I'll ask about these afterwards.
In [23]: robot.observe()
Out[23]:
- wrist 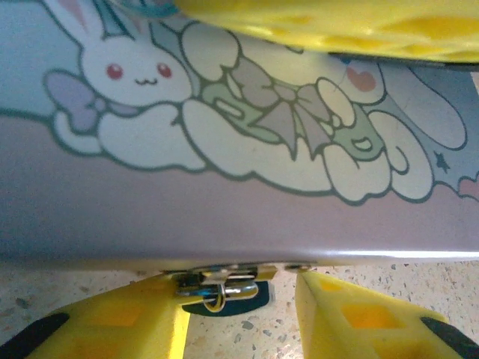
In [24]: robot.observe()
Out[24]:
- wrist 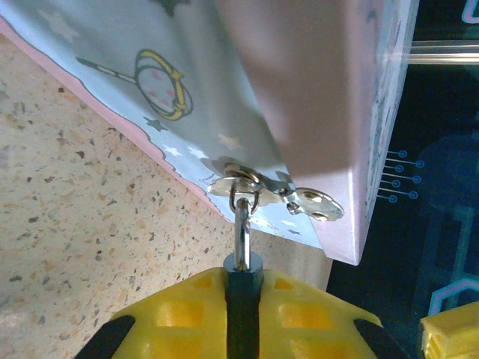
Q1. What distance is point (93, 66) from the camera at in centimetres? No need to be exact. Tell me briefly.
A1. Looks like 6 centimetres.

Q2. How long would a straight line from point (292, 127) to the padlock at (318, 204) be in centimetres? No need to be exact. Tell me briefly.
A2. Best guess: 3 centimetres.

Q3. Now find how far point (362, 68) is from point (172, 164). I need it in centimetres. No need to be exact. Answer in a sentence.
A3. That's roughly 8 centimetres.

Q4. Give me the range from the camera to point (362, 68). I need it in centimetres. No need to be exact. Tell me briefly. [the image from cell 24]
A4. 4 centimetres.

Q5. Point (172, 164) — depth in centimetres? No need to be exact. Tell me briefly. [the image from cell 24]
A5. 11 centimetres, roughly.

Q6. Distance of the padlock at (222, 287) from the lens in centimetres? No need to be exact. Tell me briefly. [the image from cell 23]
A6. Around 7 centimetres.

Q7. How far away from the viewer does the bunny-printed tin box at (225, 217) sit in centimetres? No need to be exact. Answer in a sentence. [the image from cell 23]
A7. Its depth is about 4 centimetres.

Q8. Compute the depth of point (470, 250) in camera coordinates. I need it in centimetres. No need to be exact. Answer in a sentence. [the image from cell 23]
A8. It's about 6 centimetres away.

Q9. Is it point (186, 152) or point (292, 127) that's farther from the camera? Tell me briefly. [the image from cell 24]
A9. Farther: point (186, 152)

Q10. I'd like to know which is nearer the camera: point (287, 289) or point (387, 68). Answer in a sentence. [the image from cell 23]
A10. Point (387, 68) is closer to the camera.

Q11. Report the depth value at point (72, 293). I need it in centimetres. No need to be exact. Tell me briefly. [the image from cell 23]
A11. Approximately 9 centimetres.

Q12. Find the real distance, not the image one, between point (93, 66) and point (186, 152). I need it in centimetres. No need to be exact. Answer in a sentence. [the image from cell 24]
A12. The distance is about 3 centimetres.

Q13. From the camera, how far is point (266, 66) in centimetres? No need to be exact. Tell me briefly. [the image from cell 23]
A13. Depth: 5 centimetres.

